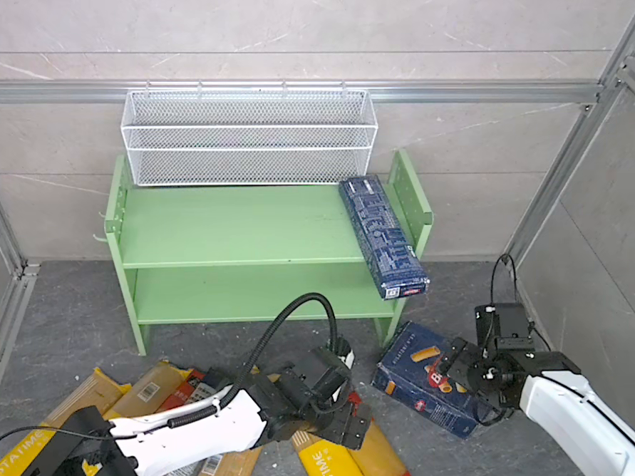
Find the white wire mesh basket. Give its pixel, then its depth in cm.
(162, 147), 101.9 cm
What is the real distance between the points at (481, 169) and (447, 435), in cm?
55.4
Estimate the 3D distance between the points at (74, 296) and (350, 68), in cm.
73.6
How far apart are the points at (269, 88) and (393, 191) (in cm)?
29.3
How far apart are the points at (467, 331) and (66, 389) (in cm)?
83.1
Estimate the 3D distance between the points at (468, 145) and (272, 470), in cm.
73.7
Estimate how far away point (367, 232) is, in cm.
84.2
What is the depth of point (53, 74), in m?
0.922
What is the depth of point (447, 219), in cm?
116.2
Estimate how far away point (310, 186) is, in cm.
95.6
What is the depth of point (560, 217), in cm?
110.0
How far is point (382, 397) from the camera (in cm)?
99.9
